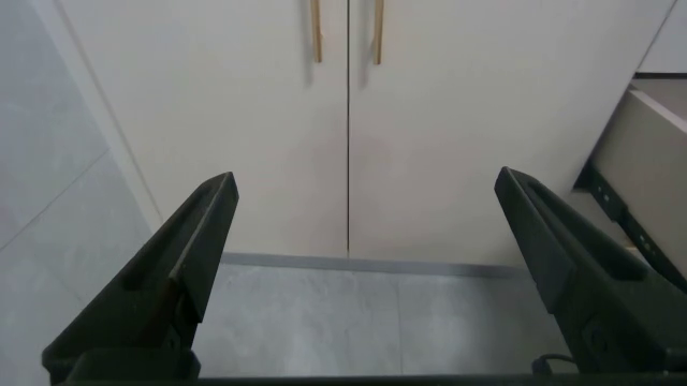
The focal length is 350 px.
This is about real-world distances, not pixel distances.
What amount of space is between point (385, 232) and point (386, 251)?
6.4 centimetres

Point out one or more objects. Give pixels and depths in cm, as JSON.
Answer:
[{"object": "closed cabinet doors", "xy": [340, 161], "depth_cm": 62.9}, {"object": "floor", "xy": [321, 332], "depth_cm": 80.1}]

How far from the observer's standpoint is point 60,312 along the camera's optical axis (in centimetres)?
55.1

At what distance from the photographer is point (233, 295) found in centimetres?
88.2

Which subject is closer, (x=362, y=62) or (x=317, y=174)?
(x=362, y=62)

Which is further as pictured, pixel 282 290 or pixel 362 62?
pixel 282 290

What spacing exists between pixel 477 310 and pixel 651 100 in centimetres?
55.3

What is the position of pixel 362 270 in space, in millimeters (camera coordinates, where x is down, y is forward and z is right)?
(198, 927, 52)

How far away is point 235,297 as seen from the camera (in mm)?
879

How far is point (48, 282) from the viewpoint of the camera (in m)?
0.528

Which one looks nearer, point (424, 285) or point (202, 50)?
point (202, 50)

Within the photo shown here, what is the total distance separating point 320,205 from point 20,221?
468mm

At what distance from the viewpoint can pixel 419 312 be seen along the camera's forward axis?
0.835 m

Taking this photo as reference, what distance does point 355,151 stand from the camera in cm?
61.3

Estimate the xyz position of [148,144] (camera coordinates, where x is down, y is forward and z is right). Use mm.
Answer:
(-95, 627, -353)

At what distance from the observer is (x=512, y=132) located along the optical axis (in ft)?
1.854

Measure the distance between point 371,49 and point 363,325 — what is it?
60.4cm

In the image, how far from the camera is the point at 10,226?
0.467m
